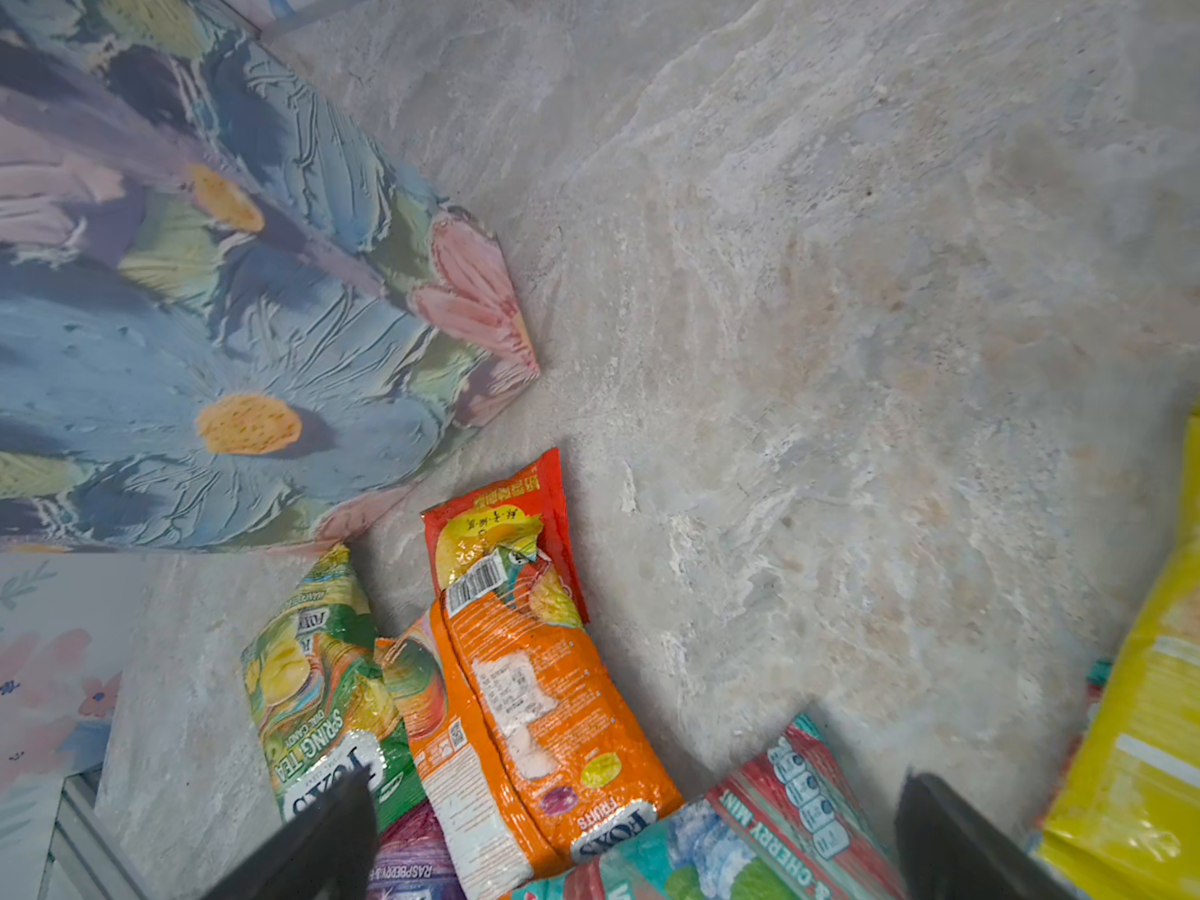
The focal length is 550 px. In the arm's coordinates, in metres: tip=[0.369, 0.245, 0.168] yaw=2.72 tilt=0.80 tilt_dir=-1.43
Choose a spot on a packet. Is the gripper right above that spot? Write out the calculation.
Packet: pixel (327, 720)
Where the gripper would land: (814, 683)
Gap right in the image ≈ -0.279 m
Gap up in the image ≈ -0.032 m
Image right, in the arm's axes = (cos(yaw), sin(yaw)) = (cos(2.72), sin(2.72)) = (-0.912, 0.409)
Image up, in the arm's axes = (-sin(yaw), cos(yaw)) = (-0.409, -0.912)
Move = gap right · image right + gap up · image up = -0.279 · (-0.912, 0.409) + (-0.032) · (-0.409, -0.912) = (0.268, -0.085) m
Goal = tip + move = (0.369, 0.245) + (0.268, -0.085) = (0.637, 0.160) m
Distance to move = √(0.268² + (-0.085)²) = 0.281 m
Lined up (within 0.02 m)? 0.281 ≥ 0.02, so no
